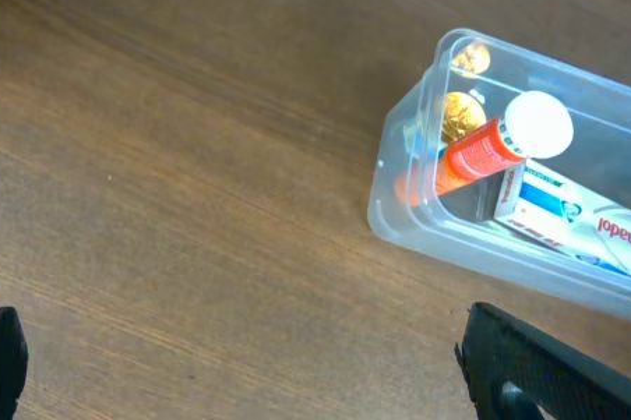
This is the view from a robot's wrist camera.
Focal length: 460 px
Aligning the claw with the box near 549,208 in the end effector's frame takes 23.2 cm right and 10.7 cm down.
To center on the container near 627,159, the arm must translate right.
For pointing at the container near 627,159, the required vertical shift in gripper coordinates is down.
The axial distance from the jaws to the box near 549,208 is 22.8 cm.
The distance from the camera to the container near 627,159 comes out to 36.7 cm.
